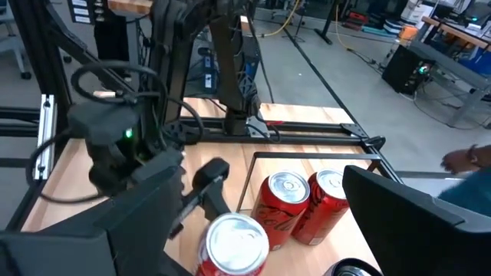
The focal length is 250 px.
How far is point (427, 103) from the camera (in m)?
2.943
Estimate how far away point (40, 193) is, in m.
0.416
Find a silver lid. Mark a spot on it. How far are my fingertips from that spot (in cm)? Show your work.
Where the fingertips would meet: pixel (267, 179), depth ~ 10.9 cm
Silver lid: pixel (238, 244), depth ~ 21.9 cm
Forward = object depth - fingertip depth = 21.9 - 10.9 = 11.0 cm
Right of the fingertips ~ -1.5 cm
Down from the fingertips ~ 7.5 cm
Total distance = sqrt(forward**2 + right**2 + down**2) = sqrt(11.0**2 + (-1.5)**2 + 7.5**2) = 13.4 cm
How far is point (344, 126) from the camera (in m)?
0.710
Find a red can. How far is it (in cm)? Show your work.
Pixel: (281, 200)
Opposite edges: (258, 196), (298, 220)
Size in pixels = sqrt((298 - 258)**2 + (220 - 196)**2) = 47 px
True size ~ 5.7 cm
Distance from the camera = focal length * true size / size in pixels = 250 * 5.7 / 47 = 30.3 cm
